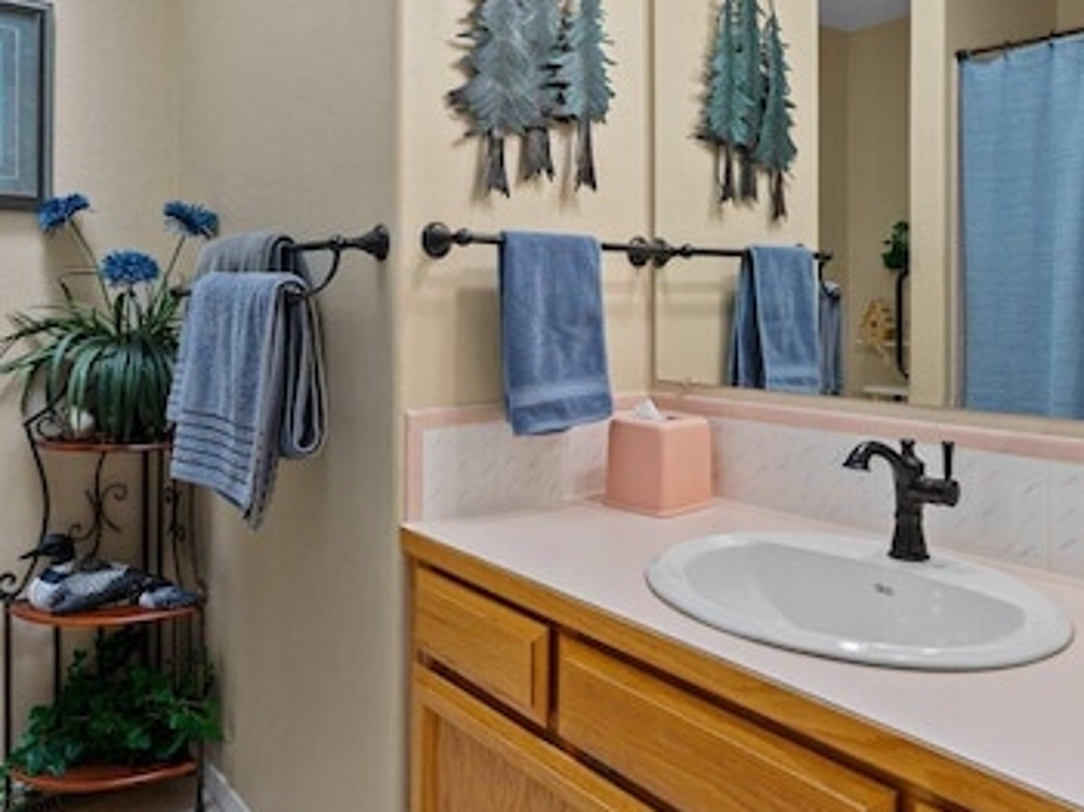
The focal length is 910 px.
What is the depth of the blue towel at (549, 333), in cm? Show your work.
Edges: (544, 232), (560, 433)
Actual size ≈ 34.9 cm
Size in the image = √((560 - 544)² + (433 - 232)²) = 202 px
Depth = focal length · actual size / size in the image = 910 · 34.9 / 202 = 157.2 cm
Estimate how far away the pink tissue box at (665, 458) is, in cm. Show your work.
Edges: (606, 466), (714, 466)
Actual size ≈ 19.1 cm
Size in the image = 714 - 606 = 108 px
Depth = focal length · actual size / size in the image = 910 · 19.1 / 108 = 160.9 cm
